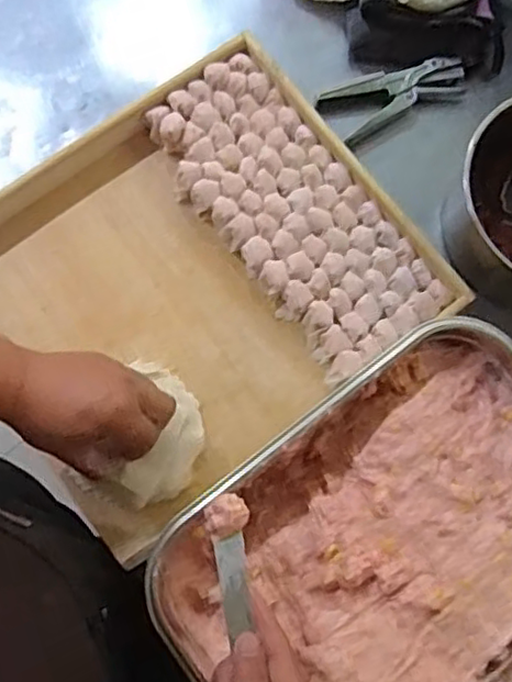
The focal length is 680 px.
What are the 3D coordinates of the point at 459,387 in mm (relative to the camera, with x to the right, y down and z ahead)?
(171, 37, 572)

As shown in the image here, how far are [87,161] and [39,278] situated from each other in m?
0.12

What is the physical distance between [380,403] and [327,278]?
128 mm

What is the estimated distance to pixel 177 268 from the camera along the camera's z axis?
65.1cm

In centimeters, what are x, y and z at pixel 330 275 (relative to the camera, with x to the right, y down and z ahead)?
(6.9, -6.3, 62.9)

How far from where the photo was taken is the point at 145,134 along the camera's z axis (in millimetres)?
671

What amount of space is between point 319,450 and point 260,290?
163mm

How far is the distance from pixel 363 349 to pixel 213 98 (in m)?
0.28

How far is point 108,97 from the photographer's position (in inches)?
27.36

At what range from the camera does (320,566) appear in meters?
0.55

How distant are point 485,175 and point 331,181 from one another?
15.4cm

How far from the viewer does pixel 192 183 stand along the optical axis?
2.094 ft

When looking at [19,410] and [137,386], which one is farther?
[137,386]

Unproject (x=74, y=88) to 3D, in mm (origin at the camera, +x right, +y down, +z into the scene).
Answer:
(-188, -264, 691)

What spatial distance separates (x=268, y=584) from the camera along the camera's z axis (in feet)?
1.81

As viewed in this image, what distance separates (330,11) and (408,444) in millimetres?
468

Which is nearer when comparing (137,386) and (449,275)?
(137,386)

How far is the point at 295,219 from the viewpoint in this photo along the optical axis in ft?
2.09

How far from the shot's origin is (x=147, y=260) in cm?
65.0

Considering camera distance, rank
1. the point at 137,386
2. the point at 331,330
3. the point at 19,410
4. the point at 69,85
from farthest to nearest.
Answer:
the point at 69,85 → the point at 331,330 → the point at 137,386 → the point at 19,410

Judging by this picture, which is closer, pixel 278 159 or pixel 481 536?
pixel 481 536

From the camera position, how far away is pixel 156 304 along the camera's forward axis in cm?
64.6

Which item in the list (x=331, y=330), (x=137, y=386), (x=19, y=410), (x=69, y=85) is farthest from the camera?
(x=69, y=85)
